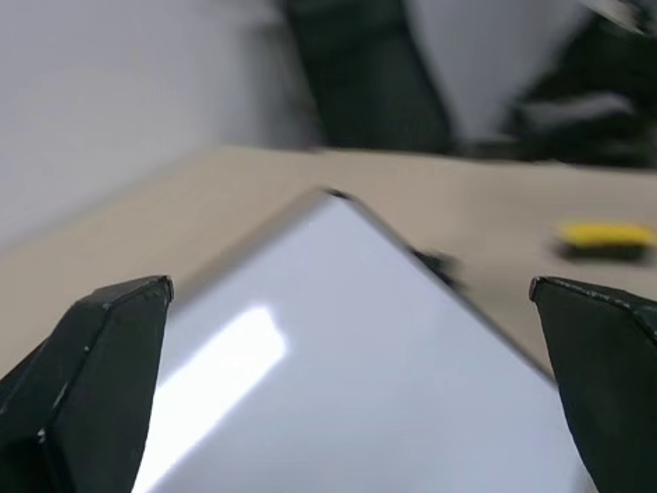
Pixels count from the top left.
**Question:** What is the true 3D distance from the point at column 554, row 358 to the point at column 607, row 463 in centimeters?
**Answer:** 2 centimeters.

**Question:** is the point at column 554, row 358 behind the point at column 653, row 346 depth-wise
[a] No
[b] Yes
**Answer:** b

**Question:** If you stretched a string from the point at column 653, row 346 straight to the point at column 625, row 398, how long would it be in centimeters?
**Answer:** 1 centimeter.

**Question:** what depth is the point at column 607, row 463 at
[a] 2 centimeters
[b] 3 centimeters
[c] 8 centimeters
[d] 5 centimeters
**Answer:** c

